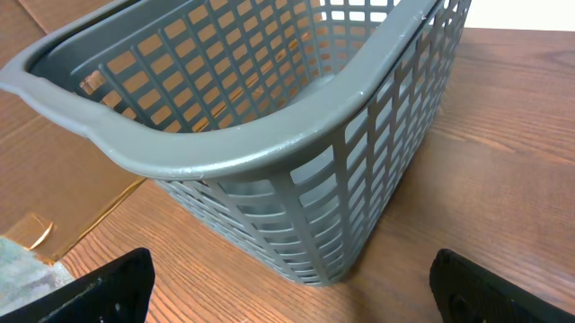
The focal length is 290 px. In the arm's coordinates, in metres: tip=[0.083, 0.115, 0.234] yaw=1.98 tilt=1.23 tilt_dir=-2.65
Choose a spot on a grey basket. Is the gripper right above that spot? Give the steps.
Grey basket: at (200, 66)
Spot straight below the gripper: below the picture
Offset right in the picture ≈ -0.133 m
Offset up in the picture ≈ 0.306 m
Picture right, in the arm's axes = (cos(yaw), sin(yaw)) = (cos(1.98), sin(1.98)) = (-0.398, 0.917)
Picture up, in the arm's axes = (-sin(yaw), cos(yaw)) = (-0.917, -0.398)
Move = offset right × picture right + offset up × picture up = -0.133 × (-0.398, 0.917) + 0.306 × (-0.917, -0.398) = (-0.228, -0.244) m
Target = tip + move = (0.083, 0.115) + (-0.228, -0.244) = (-0.145, -0.129) m
Length of the move = √((-0.228)² + (-0.244)²) = 0.334 m
Lined up (within 0.02 m)? 0.334 ≥ 0.02, so no
